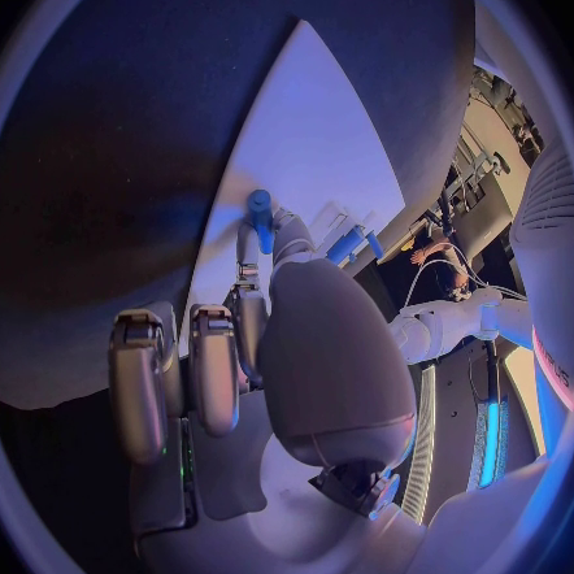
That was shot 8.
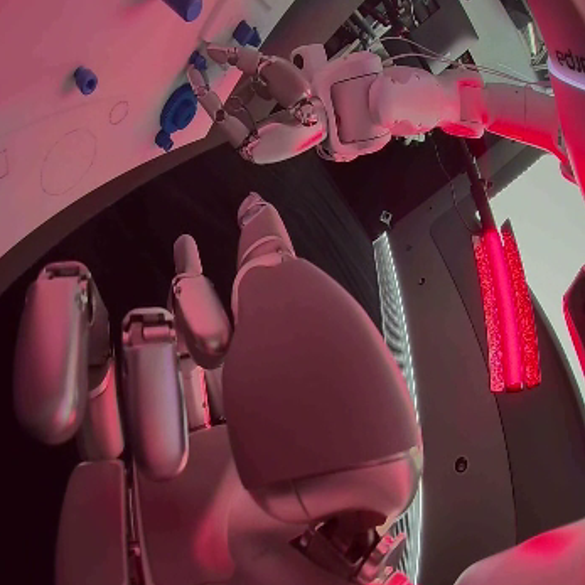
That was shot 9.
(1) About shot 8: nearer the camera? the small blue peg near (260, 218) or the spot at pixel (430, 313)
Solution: small blue peg near (260, 218)
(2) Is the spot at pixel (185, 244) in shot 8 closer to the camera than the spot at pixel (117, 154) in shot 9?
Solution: yes
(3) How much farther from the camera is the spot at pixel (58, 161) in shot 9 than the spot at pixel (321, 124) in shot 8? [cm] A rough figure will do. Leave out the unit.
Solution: 3
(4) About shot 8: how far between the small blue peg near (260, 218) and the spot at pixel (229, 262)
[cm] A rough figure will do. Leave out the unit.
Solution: 5
